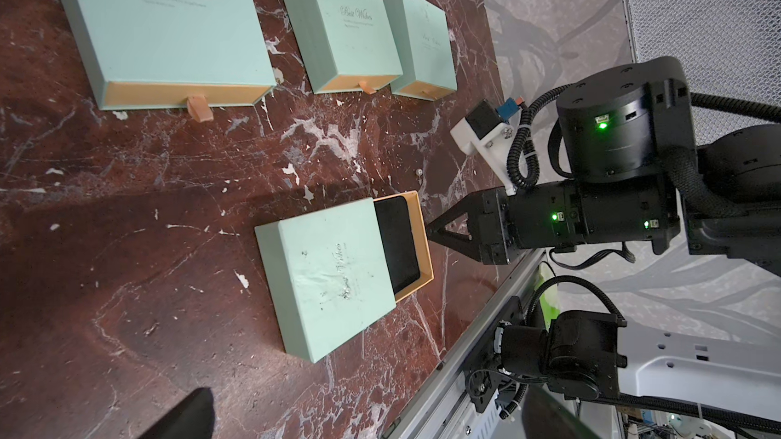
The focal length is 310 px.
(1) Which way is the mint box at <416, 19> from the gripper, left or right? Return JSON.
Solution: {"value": "right"}
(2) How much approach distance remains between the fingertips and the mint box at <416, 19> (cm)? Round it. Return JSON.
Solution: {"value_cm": 34}
